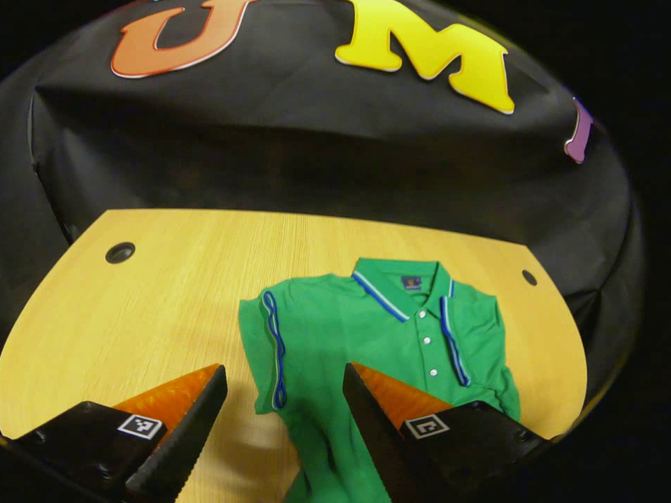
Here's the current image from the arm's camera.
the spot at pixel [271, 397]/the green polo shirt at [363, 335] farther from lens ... The green polo shirt at [363, 335].
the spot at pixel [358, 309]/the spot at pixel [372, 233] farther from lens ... The spot at pixel [372, 233].
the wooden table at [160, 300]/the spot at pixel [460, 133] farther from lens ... The spot at pixel [460, 133].
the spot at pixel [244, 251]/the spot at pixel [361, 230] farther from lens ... The spot at pixel [361, 230].
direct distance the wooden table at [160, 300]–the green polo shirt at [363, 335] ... 248 mm.
